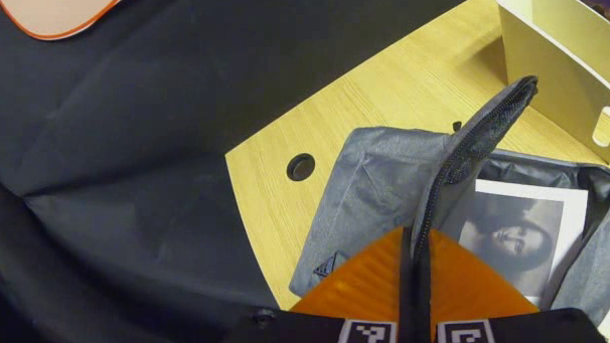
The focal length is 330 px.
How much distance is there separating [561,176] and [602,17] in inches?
9.47

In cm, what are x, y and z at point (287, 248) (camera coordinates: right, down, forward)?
(-3.6, 14.8, 53.1)

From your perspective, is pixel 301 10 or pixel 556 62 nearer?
pixel 556 62

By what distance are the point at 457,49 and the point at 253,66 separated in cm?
38.2

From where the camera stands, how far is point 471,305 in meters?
0.08

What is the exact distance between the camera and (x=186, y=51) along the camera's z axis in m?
0.45

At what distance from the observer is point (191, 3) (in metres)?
0.39

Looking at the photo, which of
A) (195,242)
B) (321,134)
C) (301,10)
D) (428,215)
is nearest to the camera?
(428,215)

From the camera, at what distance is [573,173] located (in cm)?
28.7

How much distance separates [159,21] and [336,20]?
303 millimetres

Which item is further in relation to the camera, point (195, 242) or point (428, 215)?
point (195, 242)

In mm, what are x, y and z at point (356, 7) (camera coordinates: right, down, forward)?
(76, -320, 485)

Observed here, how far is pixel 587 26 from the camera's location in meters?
0.25

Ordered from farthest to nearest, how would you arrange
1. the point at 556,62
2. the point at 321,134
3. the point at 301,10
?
the point at 321,134 > the point at 301,10 > the point at 556,62

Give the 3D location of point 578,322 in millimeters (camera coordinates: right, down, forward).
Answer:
(64, 53, 54)

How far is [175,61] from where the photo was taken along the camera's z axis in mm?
460

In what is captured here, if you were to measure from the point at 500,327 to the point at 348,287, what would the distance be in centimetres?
5.1

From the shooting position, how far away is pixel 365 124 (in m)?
0.55

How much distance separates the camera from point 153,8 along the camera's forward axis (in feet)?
1.21

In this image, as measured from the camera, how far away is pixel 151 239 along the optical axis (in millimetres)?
724

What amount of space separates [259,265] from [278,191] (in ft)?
0.52

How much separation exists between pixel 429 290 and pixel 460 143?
0.08m

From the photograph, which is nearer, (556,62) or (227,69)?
(556,62)
